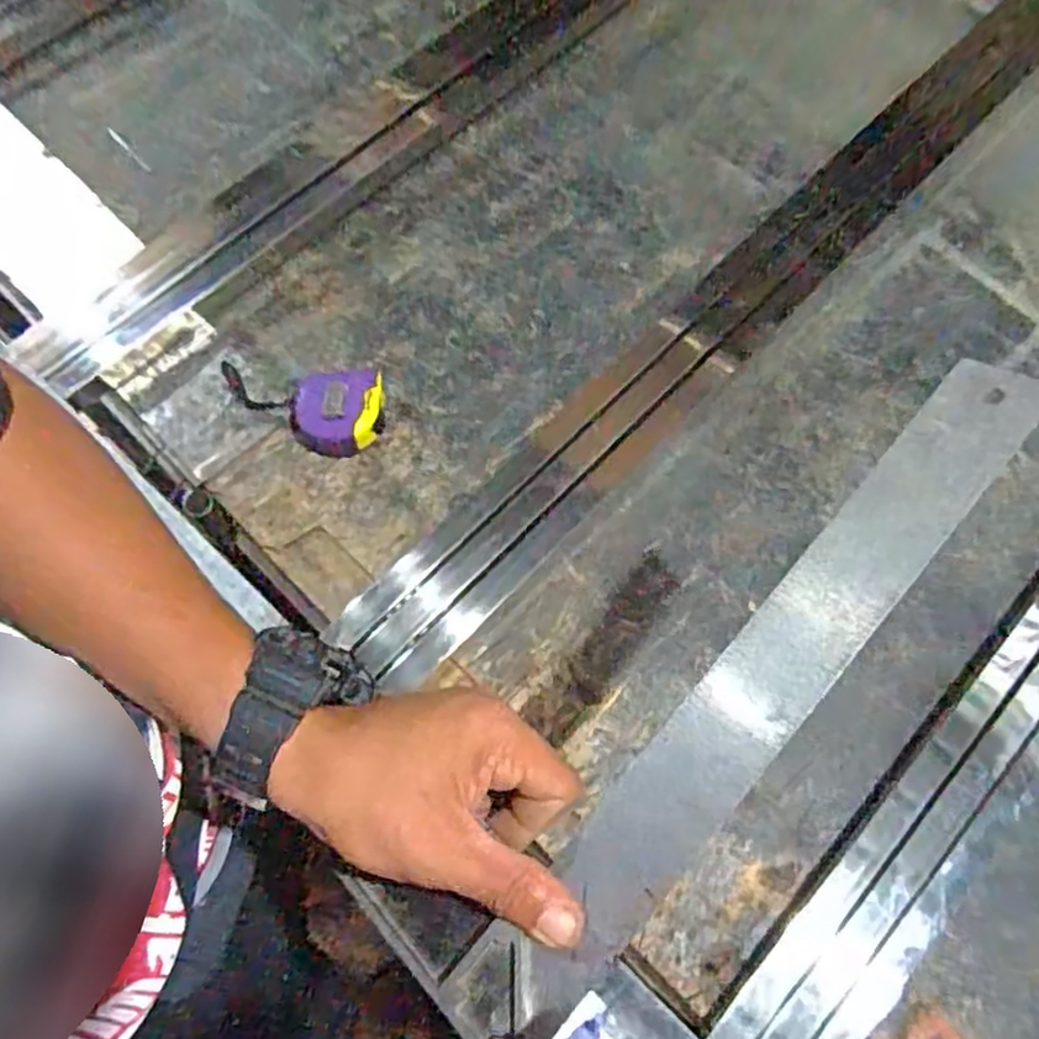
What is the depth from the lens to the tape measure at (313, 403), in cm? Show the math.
Edge pixels: (226, 385), (385, 393)
Physical size parallel to the image plane ≈ 13.8 cm
Apparent size = √((385 - 226)² + (393 - 385)²) = 159 px
Focal length ≈ 770 px
Distance = focal length · physical size / apparent size = 770 · 13.8 / 159 = 66.8 cm
